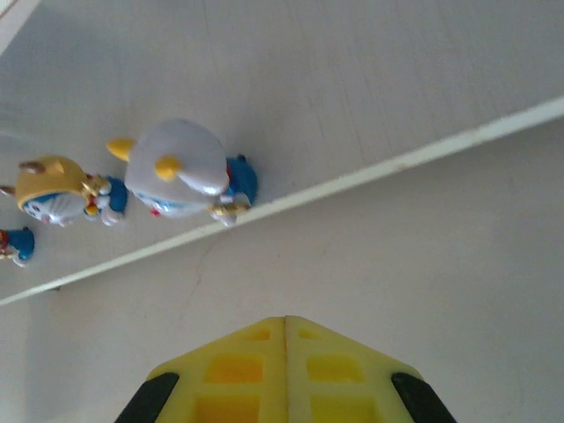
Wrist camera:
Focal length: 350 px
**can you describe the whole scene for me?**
a few small blue and white figurines in colorful headgear are standing on a pale surface with a light edge running diagonally across the view. below the edge is a plain greyish area. a yellow gripper with black parts pokes in from the bottom of the picture.

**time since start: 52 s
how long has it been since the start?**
52 seconds

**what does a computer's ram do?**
it holds the data and programs the computer is using right now so they can be reached quickly.

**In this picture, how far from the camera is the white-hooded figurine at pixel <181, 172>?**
0.091m

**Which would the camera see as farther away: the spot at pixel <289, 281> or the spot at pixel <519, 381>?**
the spot at pixel <289, 281>

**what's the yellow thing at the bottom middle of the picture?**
the gripper's fingers

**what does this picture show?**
it shows some small cartoon cat-like figurines near the edge of a pale surface, seen from above a yellow gripper.

